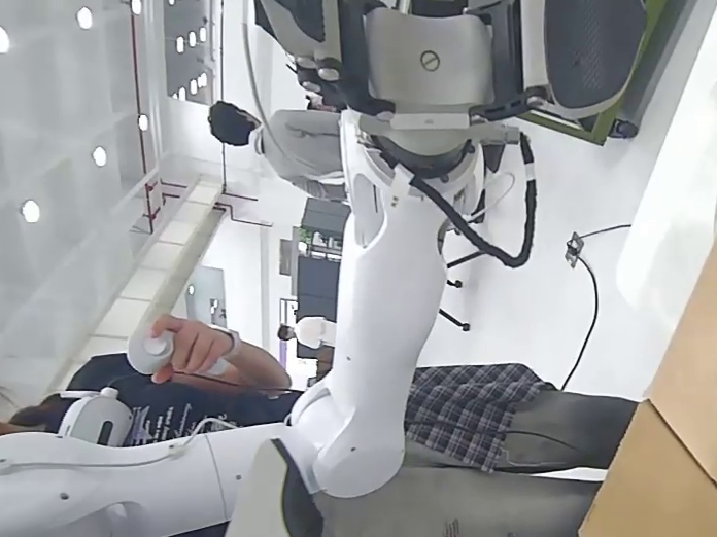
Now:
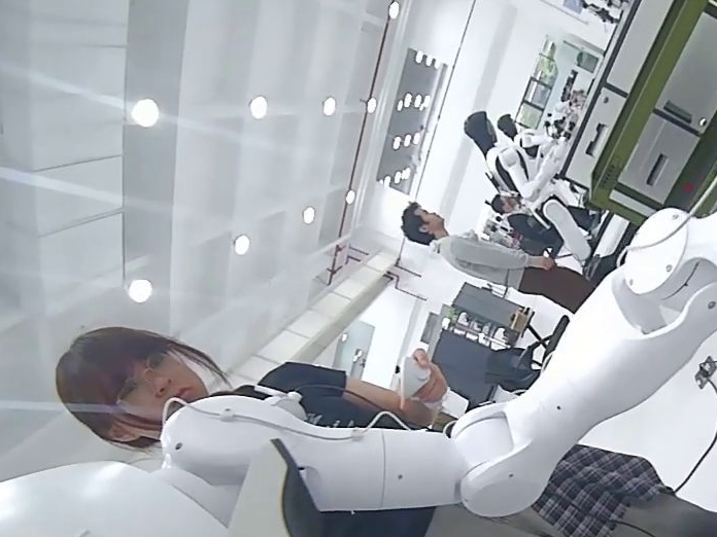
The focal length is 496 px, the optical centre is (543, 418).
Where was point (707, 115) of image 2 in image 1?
out of view
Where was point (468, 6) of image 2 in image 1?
out of view
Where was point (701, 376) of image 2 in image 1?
[570, 254]
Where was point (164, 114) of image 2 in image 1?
out of view
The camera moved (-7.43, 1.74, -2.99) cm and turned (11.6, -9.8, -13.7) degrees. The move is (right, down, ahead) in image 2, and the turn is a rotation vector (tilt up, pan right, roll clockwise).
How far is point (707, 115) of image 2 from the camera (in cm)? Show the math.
Match in image 1: out of view, so can't triangulate
Depth by eye ~ 154.0 cm
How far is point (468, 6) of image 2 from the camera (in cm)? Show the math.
Match in image 1: out of view, so can't triangulate
Depth by eye ~ 485.4 cm
